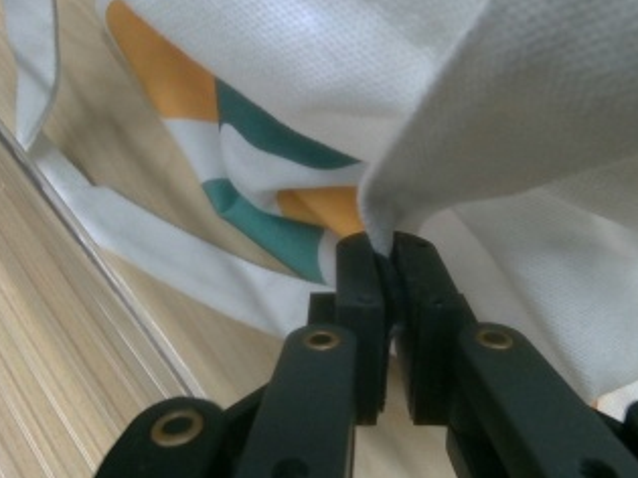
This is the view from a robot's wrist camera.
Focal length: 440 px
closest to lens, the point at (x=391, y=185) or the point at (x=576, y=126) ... The point at (x=576, y=126).
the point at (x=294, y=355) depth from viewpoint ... 7 cm.
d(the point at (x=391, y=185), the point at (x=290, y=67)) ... 3 cm.
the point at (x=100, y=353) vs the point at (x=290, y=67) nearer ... The point at (x=290, y=67).
